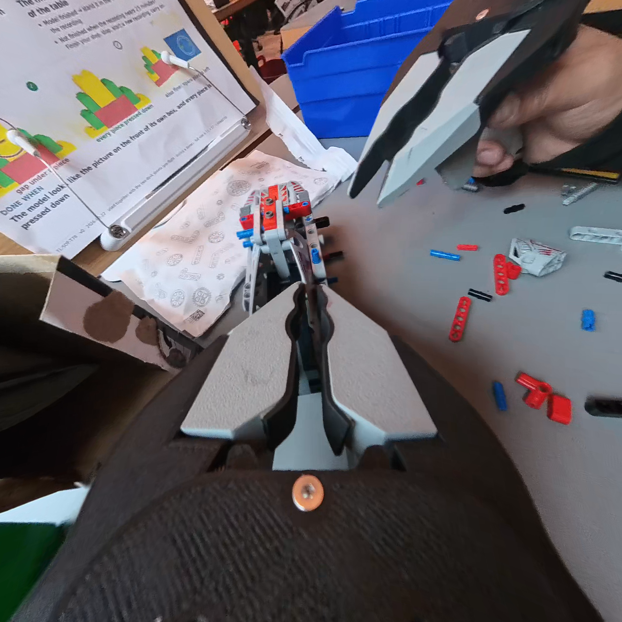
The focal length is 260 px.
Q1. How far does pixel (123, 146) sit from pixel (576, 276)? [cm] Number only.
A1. 39.4

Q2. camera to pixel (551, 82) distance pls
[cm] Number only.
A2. 15.0

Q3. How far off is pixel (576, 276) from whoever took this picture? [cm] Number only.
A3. 19.3

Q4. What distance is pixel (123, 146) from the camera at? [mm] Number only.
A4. 241

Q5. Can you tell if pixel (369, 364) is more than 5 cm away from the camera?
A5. yes

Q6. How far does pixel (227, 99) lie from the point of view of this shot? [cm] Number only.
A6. 28.7

